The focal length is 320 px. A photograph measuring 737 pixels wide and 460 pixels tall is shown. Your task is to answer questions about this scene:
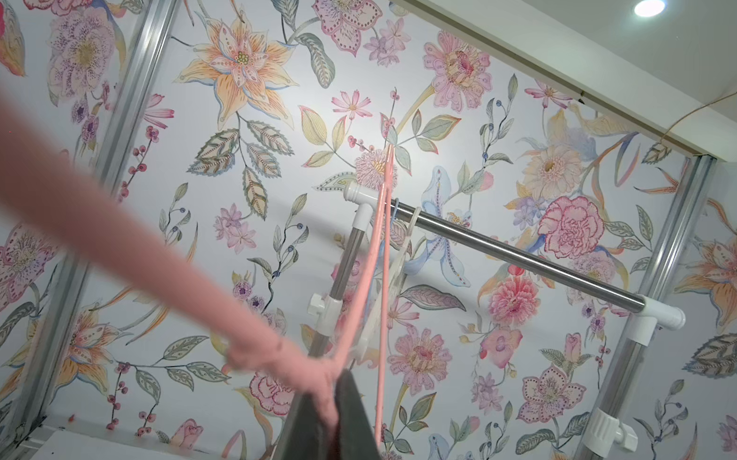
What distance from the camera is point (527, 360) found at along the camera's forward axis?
0.83 m

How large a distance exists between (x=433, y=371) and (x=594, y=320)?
1.385 feet

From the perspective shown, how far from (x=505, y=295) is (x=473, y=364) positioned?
0.553ft

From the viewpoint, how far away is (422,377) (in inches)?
30.22

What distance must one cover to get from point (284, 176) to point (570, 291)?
72.5 centimetres

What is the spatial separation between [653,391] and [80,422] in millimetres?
1219

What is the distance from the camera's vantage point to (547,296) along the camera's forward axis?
32.34 inches

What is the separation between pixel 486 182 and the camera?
74.3 cm

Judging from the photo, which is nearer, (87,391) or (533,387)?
(87,391)

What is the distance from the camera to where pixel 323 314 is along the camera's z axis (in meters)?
0.45

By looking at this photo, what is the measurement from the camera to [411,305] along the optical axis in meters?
0.73

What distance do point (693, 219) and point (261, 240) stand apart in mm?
1012

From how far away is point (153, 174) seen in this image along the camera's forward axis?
54.7cm

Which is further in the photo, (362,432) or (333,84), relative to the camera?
(333,84)

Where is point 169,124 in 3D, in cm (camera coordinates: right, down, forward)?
(-37.2, -18.4, 54.2)

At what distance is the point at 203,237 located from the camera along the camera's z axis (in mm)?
589

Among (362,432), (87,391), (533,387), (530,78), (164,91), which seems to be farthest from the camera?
(533,387)

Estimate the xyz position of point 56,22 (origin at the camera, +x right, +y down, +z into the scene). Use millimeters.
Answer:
(-373, -232, 324)

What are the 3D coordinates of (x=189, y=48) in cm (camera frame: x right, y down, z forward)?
(-33.0, -31.4, 53.2)

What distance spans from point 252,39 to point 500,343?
2.706ft

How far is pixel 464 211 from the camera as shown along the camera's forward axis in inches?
28.99

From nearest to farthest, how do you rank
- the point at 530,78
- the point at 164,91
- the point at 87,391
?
the point at 164,91 → the point at 87,391 → the point at 530,78
